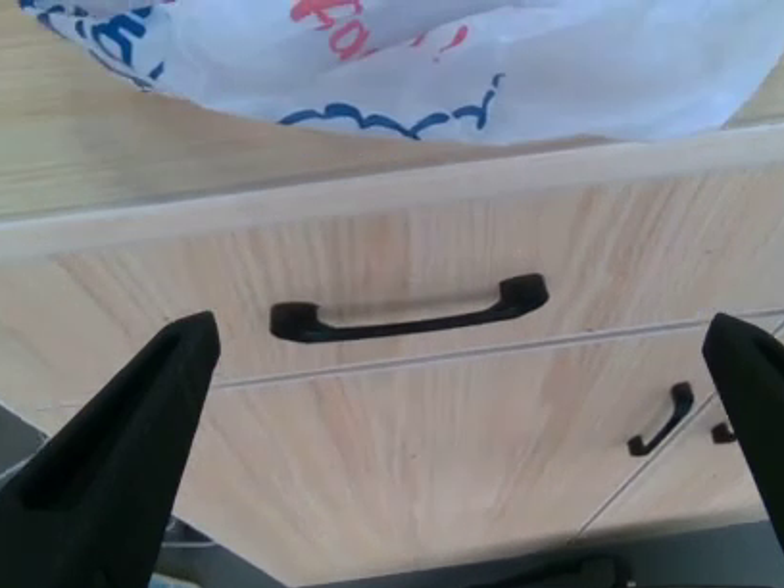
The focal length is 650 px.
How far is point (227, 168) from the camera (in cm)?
23.2
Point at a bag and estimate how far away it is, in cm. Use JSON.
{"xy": [452, 70], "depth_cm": 17.6}
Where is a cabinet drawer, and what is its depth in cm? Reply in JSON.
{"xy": [654, 250], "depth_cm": 29.5}
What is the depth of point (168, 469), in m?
0.11
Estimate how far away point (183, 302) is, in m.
0.28
